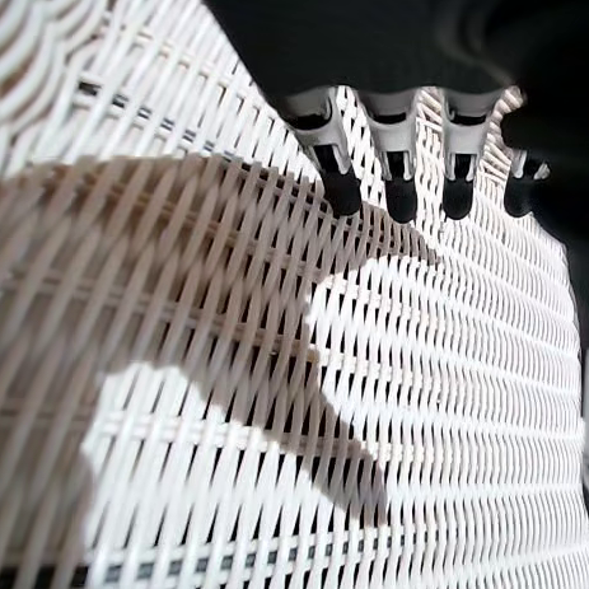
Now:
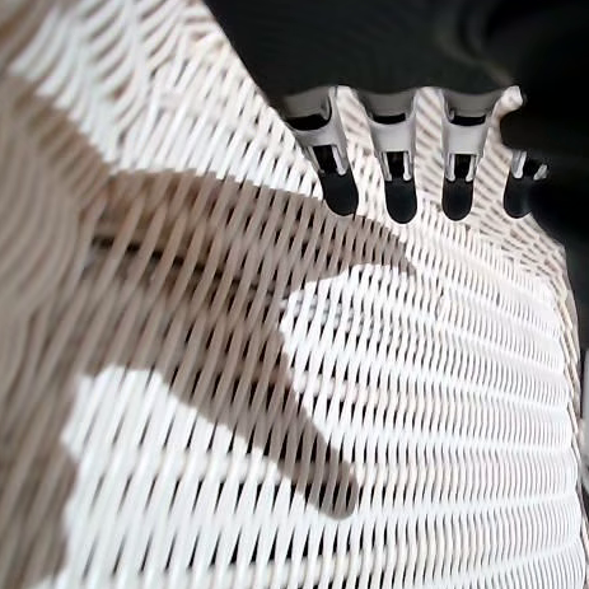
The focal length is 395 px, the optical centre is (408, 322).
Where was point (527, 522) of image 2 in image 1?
[544, 510]
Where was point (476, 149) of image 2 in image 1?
on the gripper
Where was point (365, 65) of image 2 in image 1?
on the gripper
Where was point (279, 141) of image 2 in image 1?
hidden
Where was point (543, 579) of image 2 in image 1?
[564, 571]
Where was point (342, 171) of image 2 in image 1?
on the gripper
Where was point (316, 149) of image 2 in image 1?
on the gripper
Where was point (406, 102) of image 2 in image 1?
on the gripper
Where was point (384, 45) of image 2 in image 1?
on the gripper
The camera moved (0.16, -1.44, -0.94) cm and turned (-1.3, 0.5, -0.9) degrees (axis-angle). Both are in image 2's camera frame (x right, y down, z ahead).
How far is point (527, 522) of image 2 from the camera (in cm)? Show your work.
Match in image 1: (544, 510)
Lens distortion: small
Corrected for the turn = (544, 510) rotated by (1.3, -0.5, 0.9) degrees = (536, 501)
Disparity in y = 501 - 522 = -21 px
Pixels from centre = 501 - 322 = 179 px
Depth = (focal length * move down - pixels from centre * move ahead) / disparity = (395 * (-1.44) - 179 * (-0.94)) / (-21) = (-568.8 - (-168.26)) / (-21) = -400.54 / (-21) = 19.1 cm
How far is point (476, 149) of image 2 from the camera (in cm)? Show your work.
Match in image 1: it moves with the camera, so can't triangulate
Estimated depth ~ 12.1 cm
